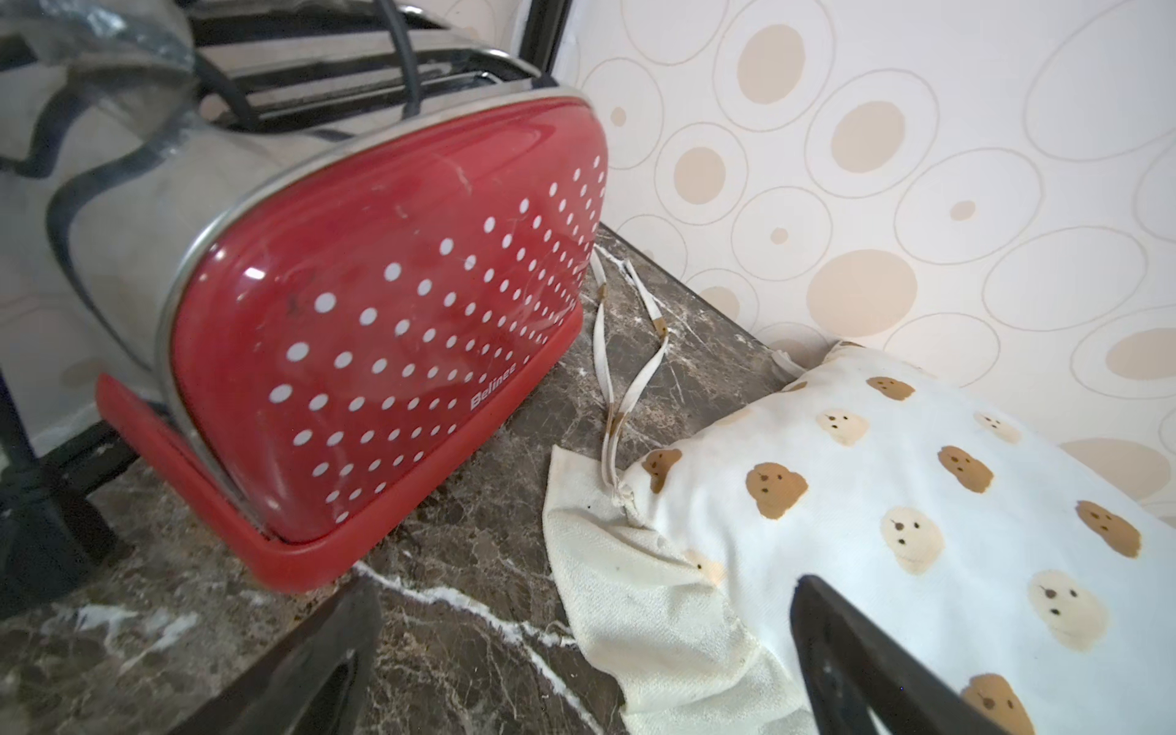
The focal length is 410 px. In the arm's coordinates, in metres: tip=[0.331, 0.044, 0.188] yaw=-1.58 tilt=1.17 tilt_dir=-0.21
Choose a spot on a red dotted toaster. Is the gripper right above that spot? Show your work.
Red dotted toaster: pixel (353, 269)
Where the gripper would land: (450, 659)
Offset right in the image ≈ -0.074 m
Offset up in the image ≈ 0.081 m
Image right, in the arm's axes = (cos(yaw), sin(yaw)) = (cos(-1.58), sin(-1.58)) = (-0.009, -1.000)
Image up, in the arm's axes = (-sin(yaw), cos(yaw)) = (1.000, -0.009)
Move = offset right · image right + offset up · image up = -0.074 · (-0.009, -1.000) + 0.081 · (1.000, -0.009) = (0.082, 0.073) m
Target = tip + move = (0.331, 0.044) + (0.082, 0.073) = (0.413, 0.117) m
Distance to move = √(0.082² + 0.073²) = 0.110 m
Lined up (within 0.02 m)? 0.110 ≥ 0.02, so no
